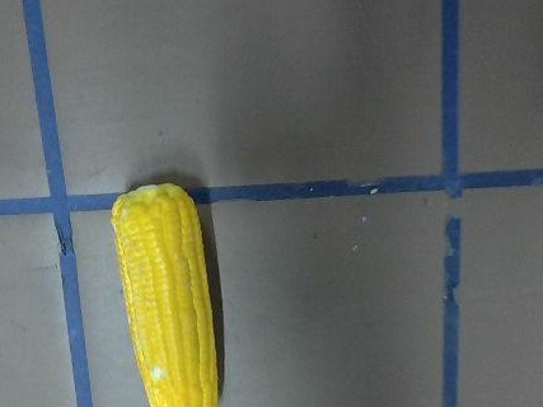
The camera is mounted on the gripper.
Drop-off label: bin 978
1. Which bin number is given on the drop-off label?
978
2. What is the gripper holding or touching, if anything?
Nothing that can be seen
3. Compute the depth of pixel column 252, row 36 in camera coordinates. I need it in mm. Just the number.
348
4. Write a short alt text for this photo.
A yellow ear of corn lies on a grey surface marked with a grid of blue lines.
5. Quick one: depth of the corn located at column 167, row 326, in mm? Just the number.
328
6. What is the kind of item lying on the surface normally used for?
Eating, as food
